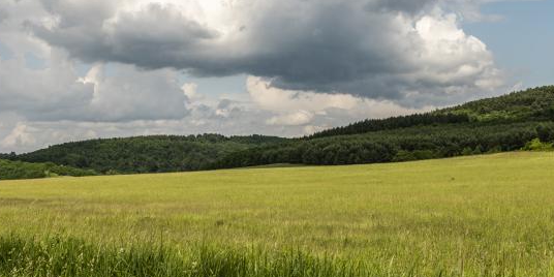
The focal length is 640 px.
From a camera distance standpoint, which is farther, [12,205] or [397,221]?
[12,205]

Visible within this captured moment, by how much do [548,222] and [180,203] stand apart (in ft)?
72.7

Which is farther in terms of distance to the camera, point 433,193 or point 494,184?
point 494,184

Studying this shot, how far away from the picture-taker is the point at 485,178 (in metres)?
54.3

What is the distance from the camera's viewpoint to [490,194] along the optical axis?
115 ft

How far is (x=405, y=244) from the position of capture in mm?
14553

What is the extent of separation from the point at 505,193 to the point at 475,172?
30.1m

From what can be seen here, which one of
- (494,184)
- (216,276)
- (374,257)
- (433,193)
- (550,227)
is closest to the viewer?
(216,276)

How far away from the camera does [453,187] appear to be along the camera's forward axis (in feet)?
143

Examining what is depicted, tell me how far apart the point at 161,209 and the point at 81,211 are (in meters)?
3.75

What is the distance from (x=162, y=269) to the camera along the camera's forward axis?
8002 mm

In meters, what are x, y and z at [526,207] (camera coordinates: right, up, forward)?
(10.06, -2.75, 25.68)

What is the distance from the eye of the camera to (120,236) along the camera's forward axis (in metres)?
14.2

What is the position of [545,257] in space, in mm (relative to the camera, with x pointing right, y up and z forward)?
(4549, -2012, 10844)

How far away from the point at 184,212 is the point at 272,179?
42396mm

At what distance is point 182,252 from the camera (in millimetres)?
9167

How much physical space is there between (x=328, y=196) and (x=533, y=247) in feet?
81.1

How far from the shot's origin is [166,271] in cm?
784

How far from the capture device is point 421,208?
2758cm

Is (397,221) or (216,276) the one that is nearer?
(216,276)

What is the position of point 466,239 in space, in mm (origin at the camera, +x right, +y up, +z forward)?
(4680, -2466, 15779)

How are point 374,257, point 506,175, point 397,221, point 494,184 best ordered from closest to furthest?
point 374,257, point 397,221, point 494,184, point 506,175

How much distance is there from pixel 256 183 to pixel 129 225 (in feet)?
139
